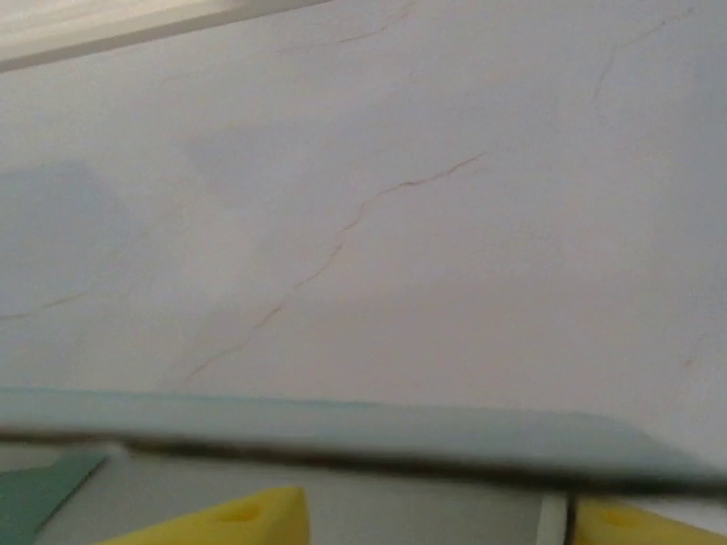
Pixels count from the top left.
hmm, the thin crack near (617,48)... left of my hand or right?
right
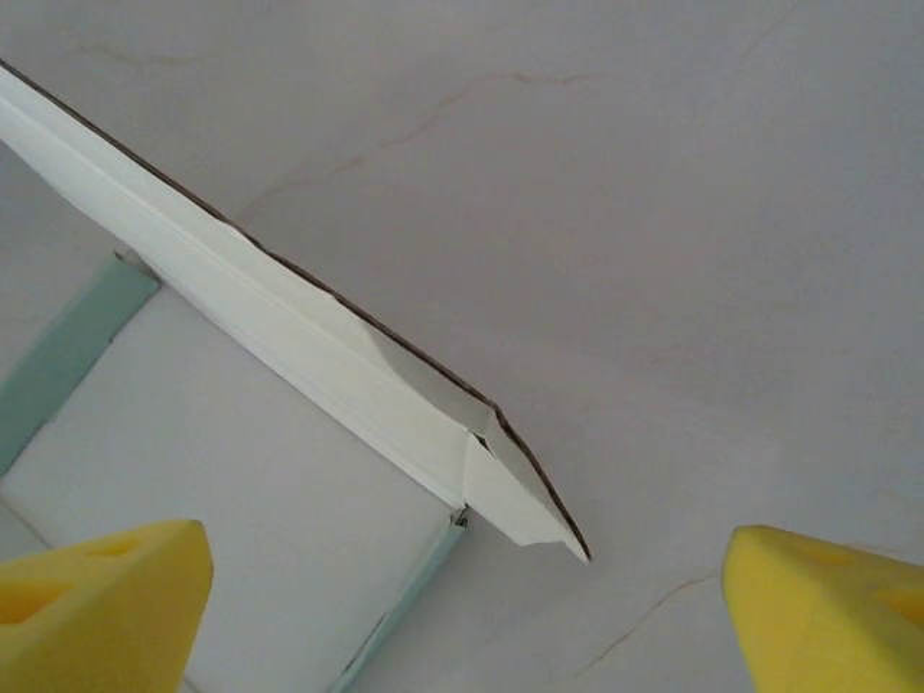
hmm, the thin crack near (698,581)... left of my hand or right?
right
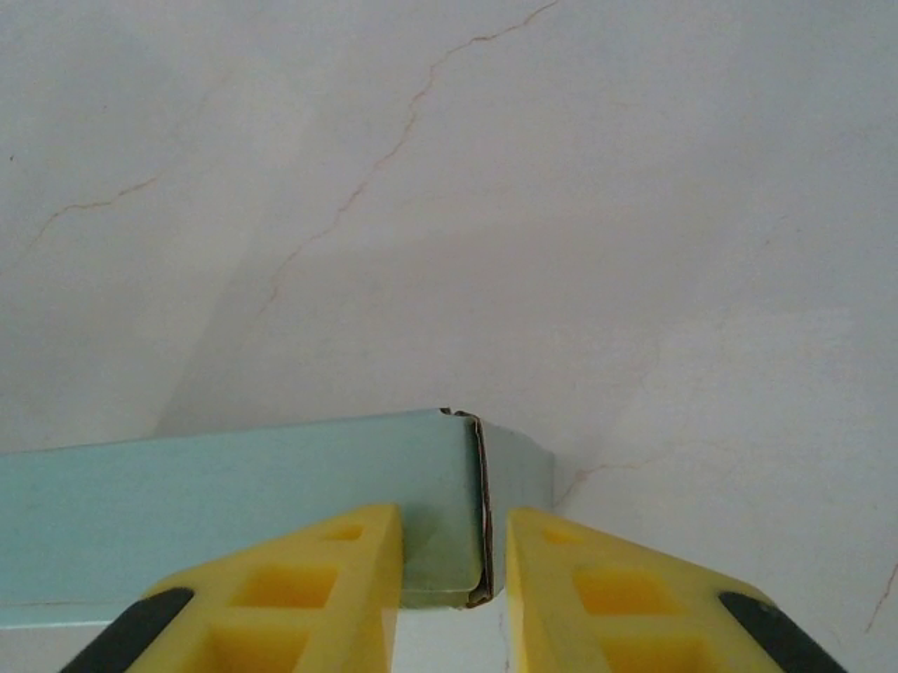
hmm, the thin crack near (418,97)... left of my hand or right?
left
